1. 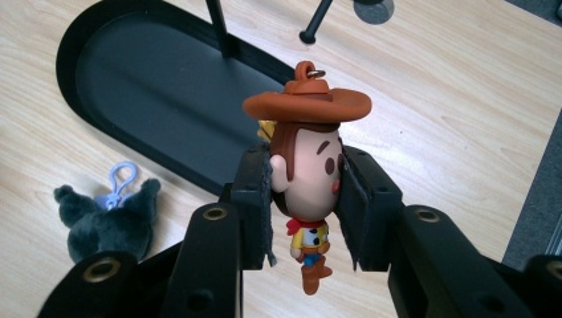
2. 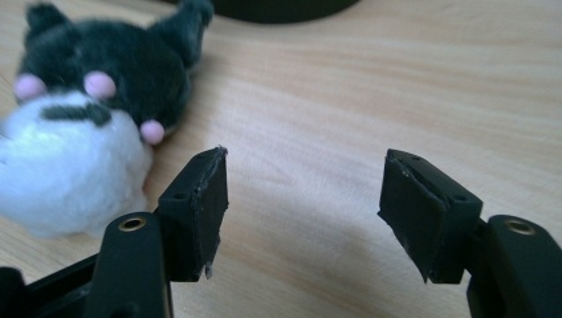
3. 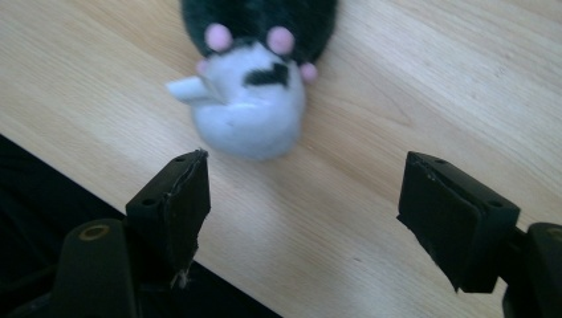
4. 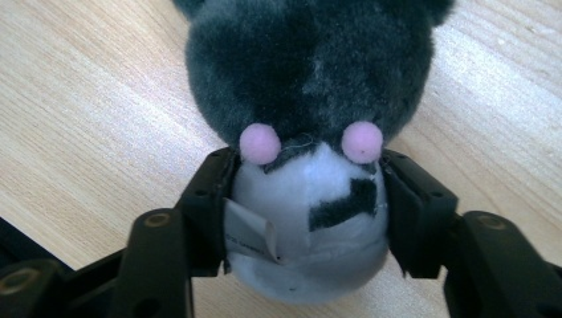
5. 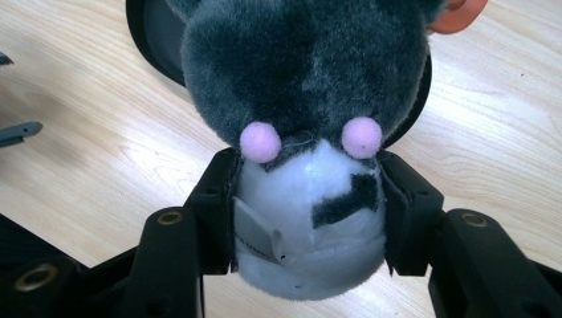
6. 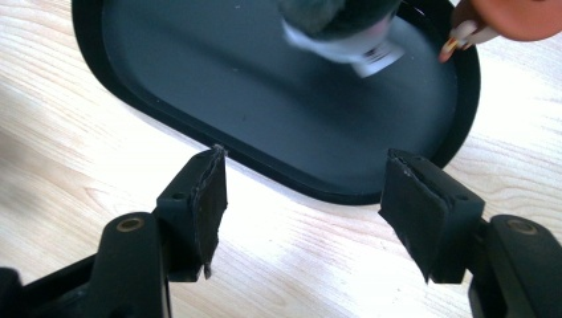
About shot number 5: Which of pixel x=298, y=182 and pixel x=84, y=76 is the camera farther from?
pixel x=84, y=76
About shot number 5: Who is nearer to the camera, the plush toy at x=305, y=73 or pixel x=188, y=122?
the plush toy at x=305, y=73
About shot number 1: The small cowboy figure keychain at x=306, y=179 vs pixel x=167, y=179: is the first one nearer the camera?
yes
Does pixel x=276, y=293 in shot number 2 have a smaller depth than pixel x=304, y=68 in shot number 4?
no
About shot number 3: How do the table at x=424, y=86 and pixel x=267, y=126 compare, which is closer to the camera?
pixel x=267, y=126
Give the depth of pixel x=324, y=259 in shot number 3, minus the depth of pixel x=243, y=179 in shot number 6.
-2.5 inches
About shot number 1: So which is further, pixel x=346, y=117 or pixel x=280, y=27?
pixel x=280, y=27
